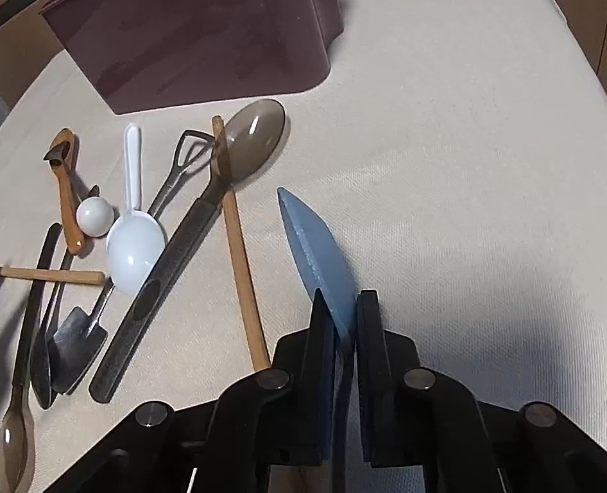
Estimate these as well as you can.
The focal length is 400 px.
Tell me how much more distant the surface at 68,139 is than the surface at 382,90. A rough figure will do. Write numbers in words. seven centimetres
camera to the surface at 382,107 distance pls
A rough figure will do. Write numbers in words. nineteen centimetres
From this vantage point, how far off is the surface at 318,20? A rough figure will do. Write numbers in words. nineteen centimetres
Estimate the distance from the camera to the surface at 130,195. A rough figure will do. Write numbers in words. twenty-one centimetres
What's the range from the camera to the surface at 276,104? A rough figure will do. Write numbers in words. nineteen centimetres
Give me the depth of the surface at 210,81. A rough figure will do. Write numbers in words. twenty-one centimetres
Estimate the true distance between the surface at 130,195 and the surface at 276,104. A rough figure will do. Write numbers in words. ten centimetres
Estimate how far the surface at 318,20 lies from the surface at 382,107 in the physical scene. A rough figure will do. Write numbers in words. six centimetres
